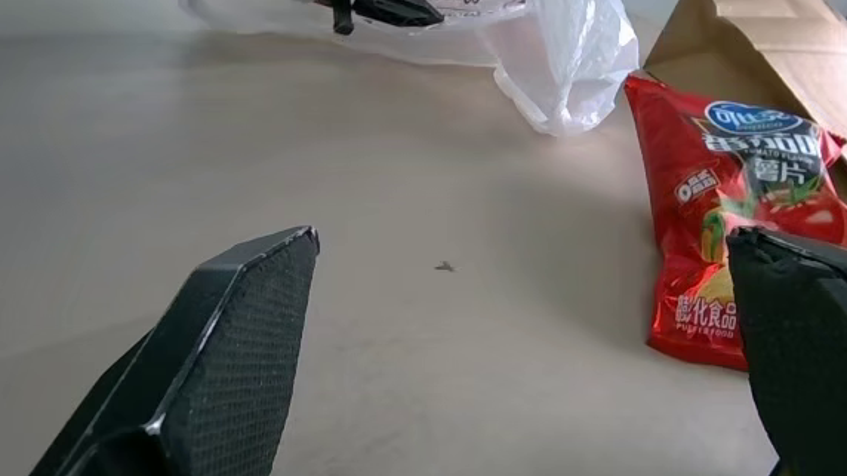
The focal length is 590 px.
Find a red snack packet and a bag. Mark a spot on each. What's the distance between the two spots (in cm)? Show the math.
Red snack packet: pixel (729, 165), depth ≈ 27.1 cm
Bag: pixel (551, 28), depth ≈ 36.2 cm
Difference across the image ≈ 11.3 cm
Depth difference = 36.2 − 27.1 = 9.1 cm
Total distance = √(difference across the image² + depth difference²) = √(11.3² + 9.1²) = 14.5 cm
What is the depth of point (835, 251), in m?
0.077
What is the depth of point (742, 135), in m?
0.288
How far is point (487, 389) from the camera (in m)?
0.194
